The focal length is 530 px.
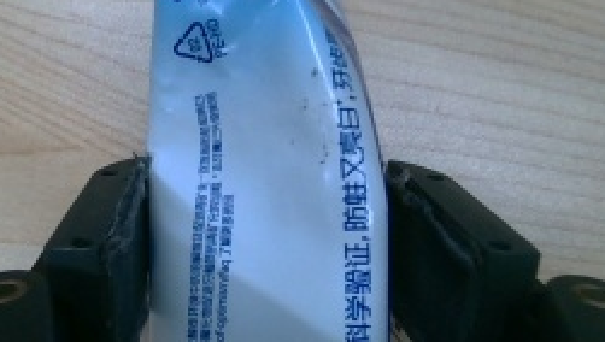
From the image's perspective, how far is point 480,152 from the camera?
12.3cm

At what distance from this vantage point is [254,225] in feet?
0.263

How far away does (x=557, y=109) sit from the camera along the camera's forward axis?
127mm

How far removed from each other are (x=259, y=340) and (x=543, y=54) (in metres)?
0.095

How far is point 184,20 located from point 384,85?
0.056 metres

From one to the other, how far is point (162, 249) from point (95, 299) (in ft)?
0.043

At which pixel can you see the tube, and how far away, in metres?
(268, 136), 0.075 metres

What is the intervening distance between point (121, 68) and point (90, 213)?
0.057 meters

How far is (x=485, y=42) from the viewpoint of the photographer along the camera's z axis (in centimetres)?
12.8

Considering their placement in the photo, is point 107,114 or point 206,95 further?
point 107,114

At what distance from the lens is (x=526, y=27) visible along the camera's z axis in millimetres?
130

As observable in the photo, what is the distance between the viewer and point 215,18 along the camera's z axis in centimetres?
8.0

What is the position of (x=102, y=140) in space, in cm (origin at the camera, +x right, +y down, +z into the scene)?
(-4.6, -0.7, 11.5)

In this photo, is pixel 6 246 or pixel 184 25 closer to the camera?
pixel 184 25

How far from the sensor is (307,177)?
7.8cm

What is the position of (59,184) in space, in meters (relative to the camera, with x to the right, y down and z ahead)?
(-0.055, 0.003, 0.112)

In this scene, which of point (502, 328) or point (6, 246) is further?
point (6, 246)

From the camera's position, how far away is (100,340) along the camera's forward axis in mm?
67
